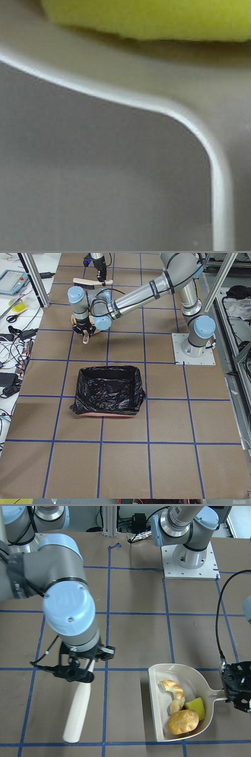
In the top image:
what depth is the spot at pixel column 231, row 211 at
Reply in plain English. Looking through the camera, the spot at pixel column 231, row 211 is about 15 cm away.
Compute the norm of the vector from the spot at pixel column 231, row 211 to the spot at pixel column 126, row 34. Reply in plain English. The distance from the spot at pixel column 231, row 211 to the spot at pixel column 126, row 34 is 7 cm.
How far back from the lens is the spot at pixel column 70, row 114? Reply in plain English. The depth of the spot at pixel column 70, row 114 is 23 cm.
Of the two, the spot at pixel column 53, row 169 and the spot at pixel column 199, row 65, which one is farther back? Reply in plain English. Checking the spot at pixel column 53, row 169 against the spot at pixel column 199, row 65, the farther from the camera turns out to be the spot at pixel column 53, row 169.
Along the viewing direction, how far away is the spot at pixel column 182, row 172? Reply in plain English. The distance between the lens and the spot at pixel column 182, row 172 is 22 cm.
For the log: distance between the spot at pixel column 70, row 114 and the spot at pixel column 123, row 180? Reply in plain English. The distance of the spot at pixel column 70, row 114 from the spot at pixel column 123, row 180 is about 3 cm.
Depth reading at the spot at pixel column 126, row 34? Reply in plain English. From the viewpoint of this photo, the spot at pixel column 126, row 34 is 19 cm away.
